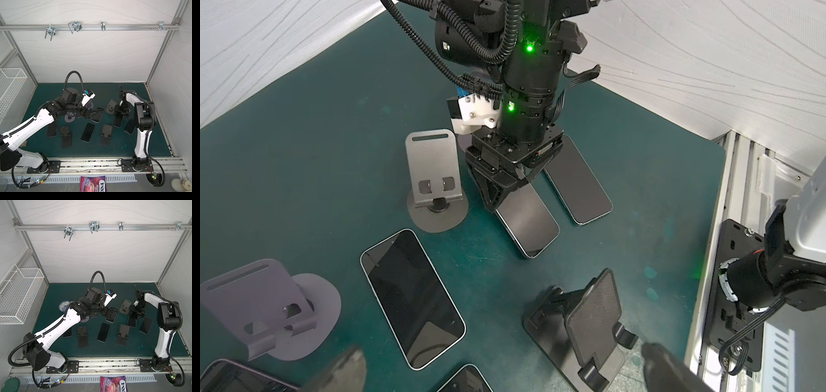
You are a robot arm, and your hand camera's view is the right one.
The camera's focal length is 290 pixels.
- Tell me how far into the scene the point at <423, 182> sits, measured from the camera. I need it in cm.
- 34.2 cm
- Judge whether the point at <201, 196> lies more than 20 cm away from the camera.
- Yes
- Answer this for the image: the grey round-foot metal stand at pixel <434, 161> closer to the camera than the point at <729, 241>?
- Yes
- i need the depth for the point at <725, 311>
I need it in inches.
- 15.4 in
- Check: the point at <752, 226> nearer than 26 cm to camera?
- No
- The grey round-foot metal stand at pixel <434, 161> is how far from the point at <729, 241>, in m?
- 0.449 m
